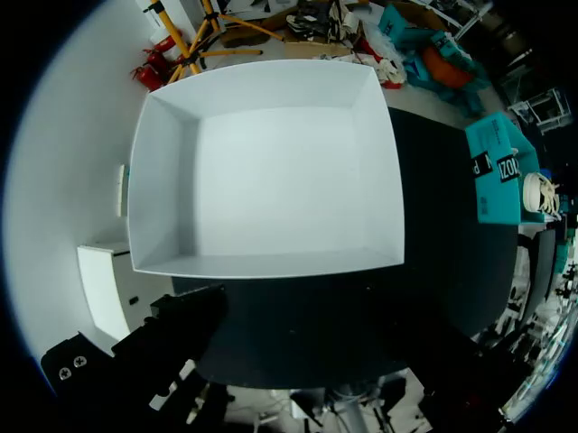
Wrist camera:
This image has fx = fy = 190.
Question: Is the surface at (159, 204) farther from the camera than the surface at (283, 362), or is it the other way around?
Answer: the surface at (283, 362)

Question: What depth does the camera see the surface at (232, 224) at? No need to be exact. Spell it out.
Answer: thirty-four centimetres

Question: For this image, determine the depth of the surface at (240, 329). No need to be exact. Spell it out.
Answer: thirty-five centimetres

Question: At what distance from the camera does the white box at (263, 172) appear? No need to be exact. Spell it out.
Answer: thirty-four centimetres

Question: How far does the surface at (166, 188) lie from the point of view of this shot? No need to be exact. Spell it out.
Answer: thirty centimetres

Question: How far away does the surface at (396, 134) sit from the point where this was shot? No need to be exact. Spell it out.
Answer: thirty-five centimetres

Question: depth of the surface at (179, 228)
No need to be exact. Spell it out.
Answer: thirty-four centimetres

